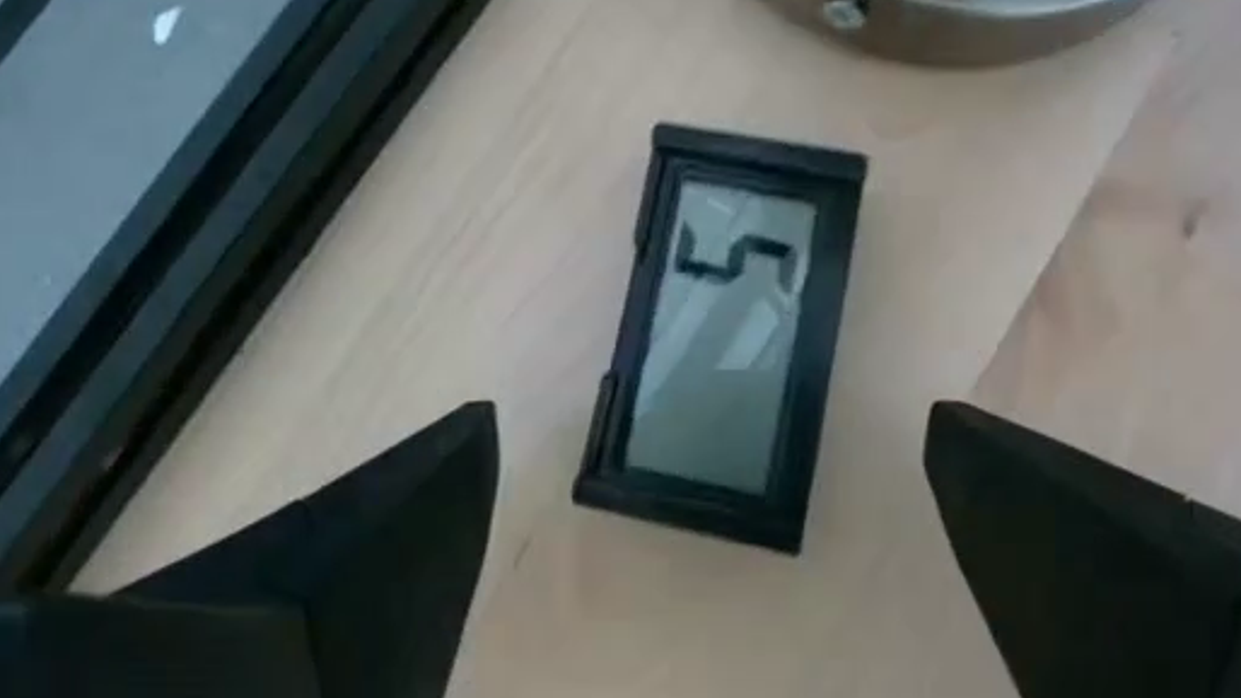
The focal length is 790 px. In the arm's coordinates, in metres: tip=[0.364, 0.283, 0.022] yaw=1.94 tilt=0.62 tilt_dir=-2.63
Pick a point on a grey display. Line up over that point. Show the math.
Grey display: pixel (720, 339)
Going straight down, the gripper lands at: (710, 434)
Error right in the picture ≈ 0.002 m
Error up in the picture ≈ 0.015 m
Picture right, in the arm's axes = (cos(yaw), sin(yaw)) = (cos(1.94), sin(1.94)) = (-0.361, 0.933)
Picture up, in the arm's axes = (-sin(yaw), cos(yaw)) = (-0.933, -0.361)
Move = error right · picture right + error up · picture up = 0.002 · (-0.361, 0.933) + 0.015 · (-0.933, -0.361) = (-0.015, -0.004) m
Goal = tip + move = (0.364, 0.283) + (-0.015, -0.004) = (0.349, 0.279) m
Length of the move = √((-0.015)² + (-0.004)²) = 0.016 m
Lined up to begin with (within 0.02 m)? 0.016 < 0.02, so yes
